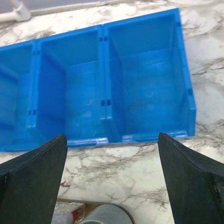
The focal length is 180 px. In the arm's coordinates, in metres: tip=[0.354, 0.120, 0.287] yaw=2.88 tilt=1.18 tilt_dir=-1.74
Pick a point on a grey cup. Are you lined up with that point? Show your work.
Grey cup: at (104, 215)
Going straight down, the gripper lands at: (144, 157)
Error right in the picture ≈ -0.063 m
Error up in the picture ≈ -0.099 m
Picture right, in the arm's axes = (cos(yaw), sin(yaw)) = (cos(2.88), sin(2.88)) = (-0.966, 0.259)
Picture up, in the arm's axes = (-sin(yaw), cos(yaw)) = (-0.259, -0.966)
Move = error right × picture right + error up × picture up = -0.063 × (-0.966, 0.259) + (-0.099) × (-0.259, -0.966) = (0.086, 0.079) m
Goal = tip + move = (0.354, 0.120) + (0.086, 0.079) = (0.440, 0.199) m
Distance to move = √(0.086² + 0.079²) = 0.117 m
Lined up (within 0.02 m)? 0.117 ≥ 0.02, so no
